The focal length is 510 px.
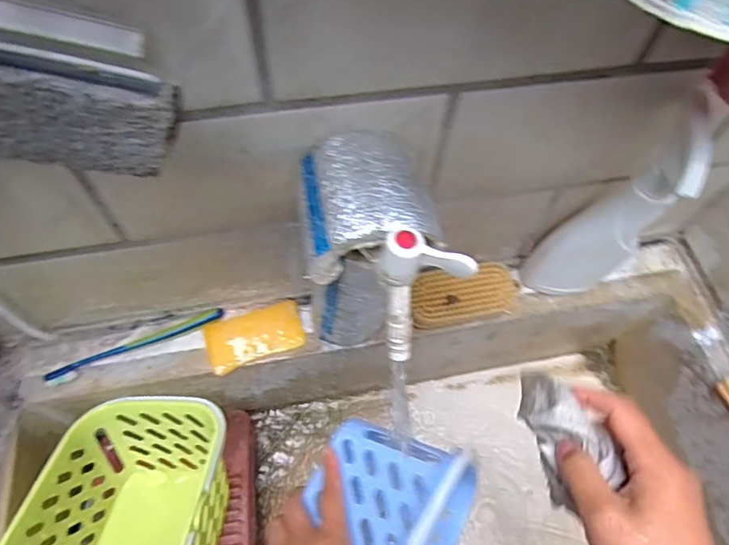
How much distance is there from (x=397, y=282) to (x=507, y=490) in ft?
1.543

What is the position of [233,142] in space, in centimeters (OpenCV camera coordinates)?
(-9.3, -9.2, 35.9)

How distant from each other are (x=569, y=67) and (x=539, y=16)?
5.6 centimetres

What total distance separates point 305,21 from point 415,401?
558 mm

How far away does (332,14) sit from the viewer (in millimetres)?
281

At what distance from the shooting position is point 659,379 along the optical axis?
666 mm

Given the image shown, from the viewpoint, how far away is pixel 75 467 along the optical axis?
52.4 cm

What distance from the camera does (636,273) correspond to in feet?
2.048

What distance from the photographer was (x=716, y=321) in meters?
0.595

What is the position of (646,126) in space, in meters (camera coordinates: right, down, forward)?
(0.241, -0.125, 0.431)

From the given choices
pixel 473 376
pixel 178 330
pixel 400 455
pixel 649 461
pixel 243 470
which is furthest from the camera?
pixel 473 376

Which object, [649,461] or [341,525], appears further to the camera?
[341,525]

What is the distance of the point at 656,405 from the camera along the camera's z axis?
688mm

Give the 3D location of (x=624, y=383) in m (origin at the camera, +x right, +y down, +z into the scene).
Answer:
(0.379, 0.162, 0.736)

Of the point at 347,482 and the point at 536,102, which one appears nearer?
the point at 536,102

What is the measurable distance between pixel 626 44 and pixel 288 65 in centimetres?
23.5

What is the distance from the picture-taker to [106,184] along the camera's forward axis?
1.228 ft

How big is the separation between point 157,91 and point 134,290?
13.72 inches

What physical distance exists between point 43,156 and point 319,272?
173 millimetres

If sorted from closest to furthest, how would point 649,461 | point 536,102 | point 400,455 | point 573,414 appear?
1. point 649,461
2. point 573,414
3. point 536,102
4. point 400,455

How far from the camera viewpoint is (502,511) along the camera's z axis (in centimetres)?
66.2

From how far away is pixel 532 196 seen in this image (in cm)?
50.5
